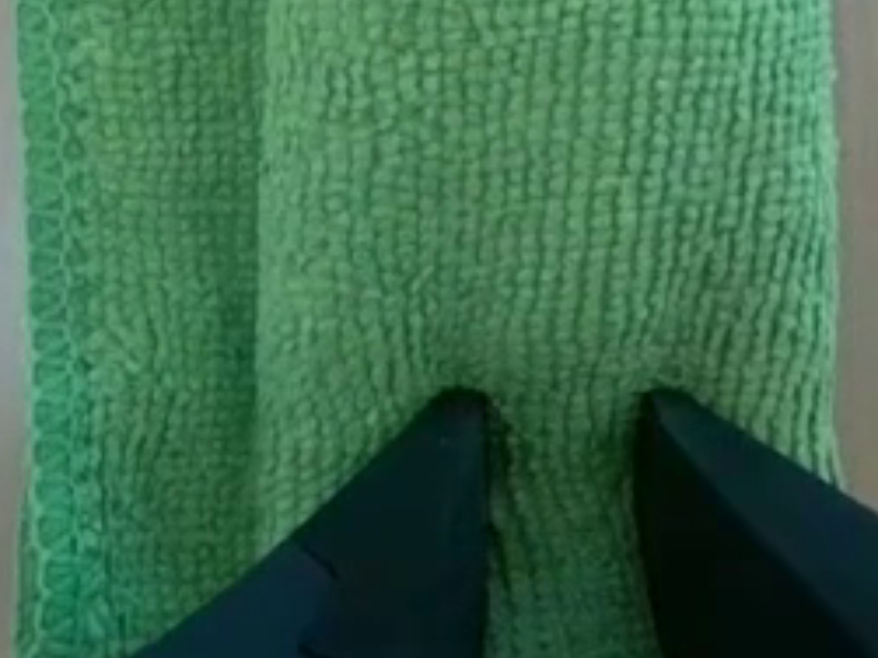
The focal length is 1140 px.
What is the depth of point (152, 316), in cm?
10.9
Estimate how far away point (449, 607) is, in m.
0.073
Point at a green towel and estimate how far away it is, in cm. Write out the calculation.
Pixel: (425, 50)
Edge pixels: (29, 175), (834, 175)
Size in pixels = 834 - 29 = 805 px
True size ≈ 7.6 cm
Distance = focal length · true size / size in pixels = 1140 · 7.6 / 805 = 10.8 cm
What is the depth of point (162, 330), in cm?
10.9
